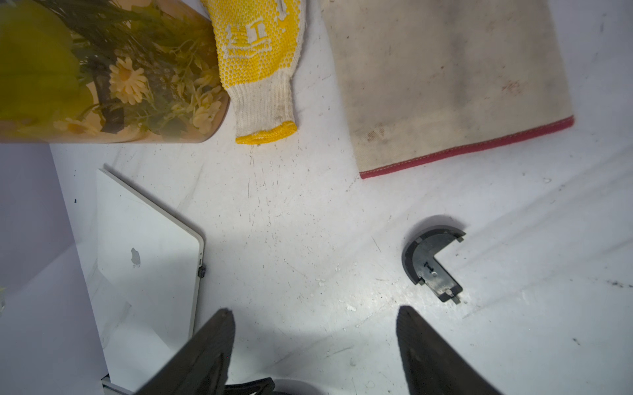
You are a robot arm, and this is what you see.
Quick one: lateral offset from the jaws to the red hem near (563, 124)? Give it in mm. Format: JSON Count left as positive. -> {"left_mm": -146}
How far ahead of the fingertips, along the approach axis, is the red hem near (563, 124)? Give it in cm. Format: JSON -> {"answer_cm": 7.1}
